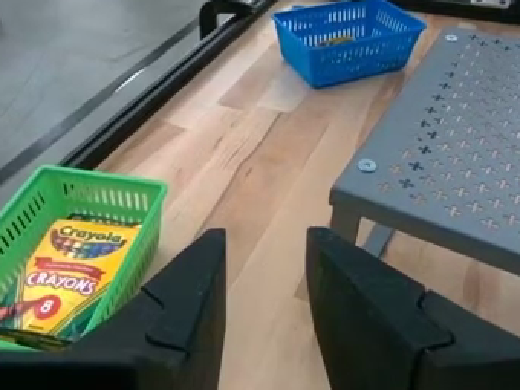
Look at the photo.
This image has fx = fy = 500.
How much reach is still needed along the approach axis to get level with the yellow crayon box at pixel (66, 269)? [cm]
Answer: ~20.2 cm
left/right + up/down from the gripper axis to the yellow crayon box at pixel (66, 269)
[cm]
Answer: 12.0 cm to the left, 13.6 cm down
